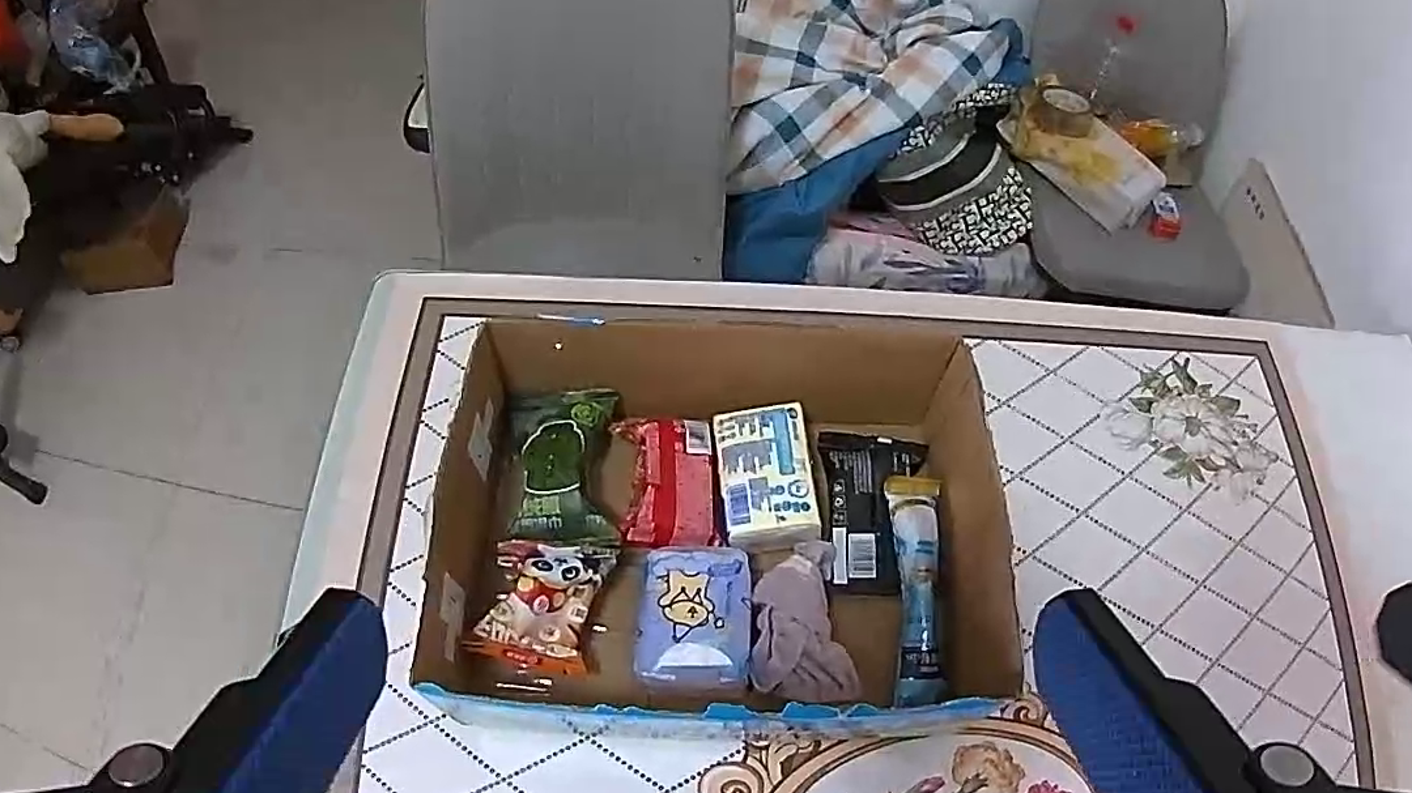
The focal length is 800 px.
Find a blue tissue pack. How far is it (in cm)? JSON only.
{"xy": [694, 617], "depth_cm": 49.6}
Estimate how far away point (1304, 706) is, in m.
0.481
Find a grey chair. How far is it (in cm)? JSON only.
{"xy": [570, 101], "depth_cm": 95.9}
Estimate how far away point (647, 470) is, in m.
0.538
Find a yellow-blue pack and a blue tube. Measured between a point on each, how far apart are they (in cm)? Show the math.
Yellow-blue pack: at (766, 473), depth ~ 53.2 cm
Blue tube: at (921, 597), depth ~ 49.6 cm
Offset in the image plane ~ 12.8 cm
Depth offset = 53.2 - 49.6 = 3.6 cm
Straight-line distance = sqrt(offset in the image plane**2 + depth offset**2) = sqrt(12.8**2 + 3.6**2) = 13.3 cm
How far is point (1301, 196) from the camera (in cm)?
100.2
